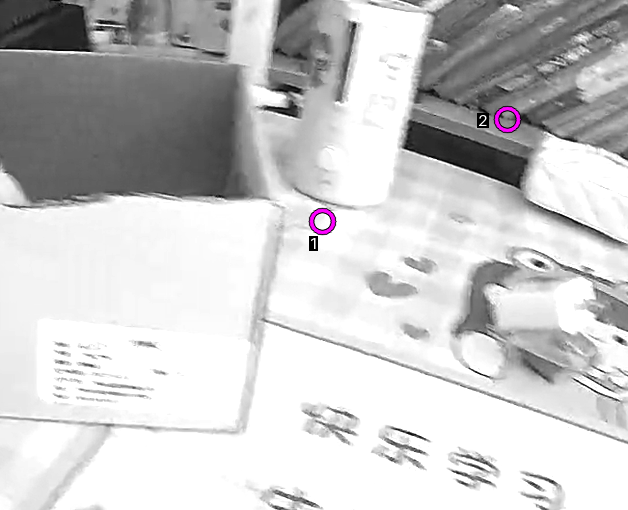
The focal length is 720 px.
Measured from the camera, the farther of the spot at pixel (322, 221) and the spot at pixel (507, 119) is the spot at pixel (507, 119).
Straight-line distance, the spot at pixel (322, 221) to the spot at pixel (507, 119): 339 millimeters.
